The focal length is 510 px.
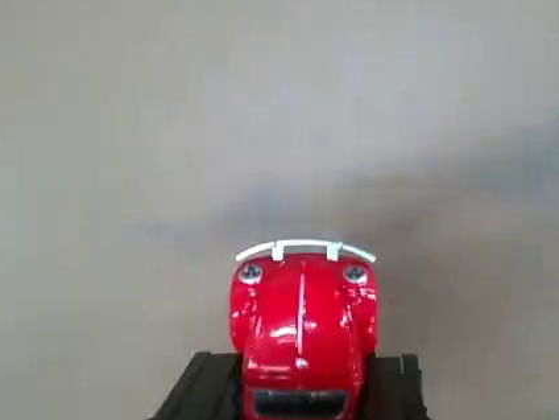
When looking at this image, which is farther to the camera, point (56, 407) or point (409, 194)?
point (56, 407)

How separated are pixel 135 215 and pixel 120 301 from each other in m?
0.062

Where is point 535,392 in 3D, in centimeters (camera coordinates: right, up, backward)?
(17.7, -12.7, -33.2)

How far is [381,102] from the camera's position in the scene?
326mm

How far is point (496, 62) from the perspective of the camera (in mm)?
312

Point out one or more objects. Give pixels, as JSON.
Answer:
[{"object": "red toy car", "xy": [302, 329]}]

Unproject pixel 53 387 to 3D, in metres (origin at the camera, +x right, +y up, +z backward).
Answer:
(-0.163, -0.129, -0.386)

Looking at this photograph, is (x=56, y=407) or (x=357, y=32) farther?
(x=56, y=407)

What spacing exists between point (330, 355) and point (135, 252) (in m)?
0.265

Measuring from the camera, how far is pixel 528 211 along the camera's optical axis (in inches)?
12.56

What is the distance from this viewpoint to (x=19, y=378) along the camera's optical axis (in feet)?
1.278

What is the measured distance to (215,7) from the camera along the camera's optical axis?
1.100 ft

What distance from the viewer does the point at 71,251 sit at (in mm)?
371

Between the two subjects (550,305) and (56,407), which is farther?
(56,407)

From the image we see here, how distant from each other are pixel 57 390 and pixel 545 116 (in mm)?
389

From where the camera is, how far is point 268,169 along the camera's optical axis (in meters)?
0.343

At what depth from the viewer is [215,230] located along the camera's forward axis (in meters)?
0.353
